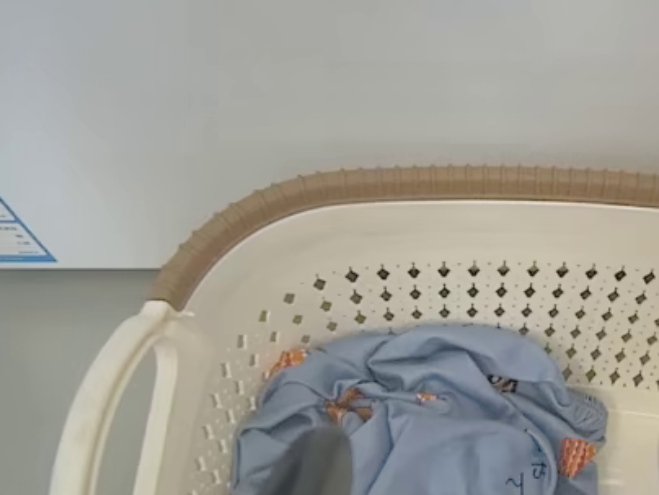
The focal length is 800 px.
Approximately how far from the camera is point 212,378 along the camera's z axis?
0.965 feet

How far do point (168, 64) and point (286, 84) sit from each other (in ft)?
0.118

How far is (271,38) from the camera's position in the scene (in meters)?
0.263

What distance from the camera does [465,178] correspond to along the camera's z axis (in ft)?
0.936

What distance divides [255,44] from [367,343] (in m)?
0.129

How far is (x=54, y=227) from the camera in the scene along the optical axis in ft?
1.222

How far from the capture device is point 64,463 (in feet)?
0.747

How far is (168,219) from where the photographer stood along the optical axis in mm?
360

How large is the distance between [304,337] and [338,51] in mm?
122

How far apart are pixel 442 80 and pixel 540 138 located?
4.8cm

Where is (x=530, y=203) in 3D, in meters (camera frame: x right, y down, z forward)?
(0.071, -0.015, 0.284)

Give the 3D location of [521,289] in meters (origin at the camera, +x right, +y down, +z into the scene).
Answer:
(0.076, 0.018, 0.320)

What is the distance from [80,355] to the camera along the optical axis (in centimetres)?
40.6

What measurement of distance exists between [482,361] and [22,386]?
0.684 feet

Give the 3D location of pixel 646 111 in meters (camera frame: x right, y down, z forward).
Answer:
(0.112, -0.049, 0.277)

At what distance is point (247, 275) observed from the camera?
11.50 inches

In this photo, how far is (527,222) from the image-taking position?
0.291 metres
